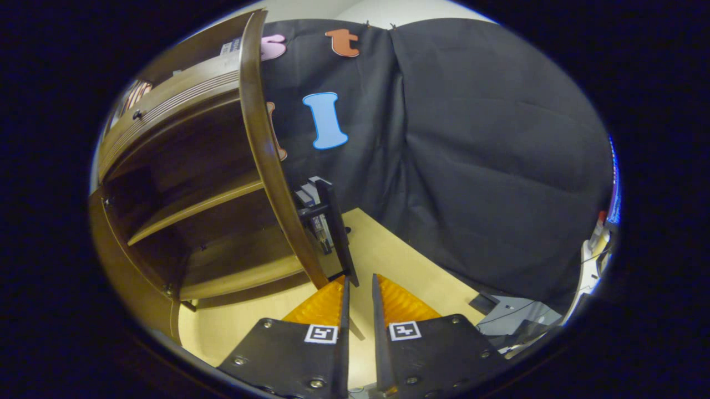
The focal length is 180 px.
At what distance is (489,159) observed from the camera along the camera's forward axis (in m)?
0.54

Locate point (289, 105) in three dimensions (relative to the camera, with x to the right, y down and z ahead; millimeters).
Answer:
(-286, -476, 612)

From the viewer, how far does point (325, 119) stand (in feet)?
2.29

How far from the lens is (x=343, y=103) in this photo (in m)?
0.71

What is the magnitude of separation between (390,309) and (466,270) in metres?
0.97

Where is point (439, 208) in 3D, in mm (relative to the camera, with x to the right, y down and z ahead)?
(421, 25, 837)

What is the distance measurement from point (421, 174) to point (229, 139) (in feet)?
2.87

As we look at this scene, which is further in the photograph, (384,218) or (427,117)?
(384,218)

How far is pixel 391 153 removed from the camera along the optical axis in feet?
2.83

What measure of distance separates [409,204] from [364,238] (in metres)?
0.50

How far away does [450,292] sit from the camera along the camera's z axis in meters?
0.31

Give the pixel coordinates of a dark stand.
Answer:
[338, 230]

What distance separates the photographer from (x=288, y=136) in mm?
657

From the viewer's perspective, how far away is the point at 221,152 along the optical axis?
0.46m

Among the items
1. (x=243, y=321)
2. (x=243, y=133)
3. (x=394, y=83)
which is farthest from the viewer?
(x=394, y=83)

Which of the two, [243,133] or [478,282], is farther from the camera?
[478,282]

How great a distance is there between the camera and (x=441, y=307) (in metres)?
0.28

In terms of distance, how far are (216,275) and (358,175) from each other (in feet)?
2.44
